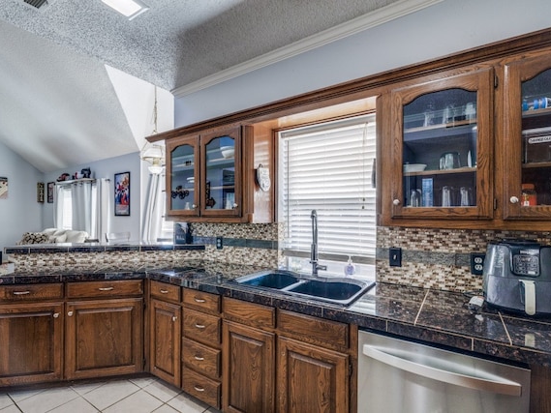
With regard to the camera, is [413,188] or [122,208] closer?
[413,188]

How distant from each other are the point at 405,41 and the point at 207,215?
1858 mm

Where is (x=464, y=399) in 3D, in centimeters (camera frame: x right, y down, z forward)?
(73, 75, 114)

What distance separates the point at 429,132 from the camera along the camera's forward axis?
1565mm

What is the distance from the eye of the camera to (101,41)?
7.81 ft

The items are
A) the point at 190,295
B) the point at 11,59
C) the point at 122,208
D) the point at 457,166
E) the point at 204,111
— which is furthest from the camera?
the point at 122,208

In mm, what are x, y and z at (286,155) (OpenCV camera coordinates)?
(90, -438, 2523)

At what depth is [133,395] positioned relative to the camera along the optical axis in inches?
86.2

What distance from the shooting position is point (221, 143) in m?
2.37

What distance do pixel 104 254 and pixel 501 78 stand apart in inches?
118

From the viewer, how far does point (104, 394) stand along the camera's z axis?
2205mm

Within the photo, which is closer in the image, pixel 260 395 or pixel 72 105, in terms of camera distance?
pixel 260 395

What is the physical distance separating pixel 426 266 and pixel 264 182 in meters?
1.25

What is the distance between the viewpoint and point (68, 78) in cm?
411

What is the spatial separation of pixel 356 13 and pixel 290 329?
202 cm

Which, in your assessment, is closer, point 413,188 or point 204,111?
point 413,188

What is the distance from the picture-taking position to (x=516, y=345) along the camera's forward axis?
1.05 meters

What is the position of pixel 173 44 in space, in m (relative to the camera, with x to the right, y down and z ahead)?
(-0.82, -1.30, 2.38)

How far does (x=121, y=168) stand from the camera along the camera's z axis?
5791 mm

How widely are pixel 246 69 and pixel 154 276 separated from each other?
6.18 feet

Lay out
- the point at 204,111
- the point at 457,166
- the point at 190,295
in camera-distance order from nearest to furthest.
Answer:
the point at 457,166, the point at 190,295, the point at 204,111

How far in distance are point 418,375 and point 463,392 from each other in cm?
16

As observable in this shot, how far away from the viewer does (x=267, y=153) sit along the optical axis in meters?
2.41
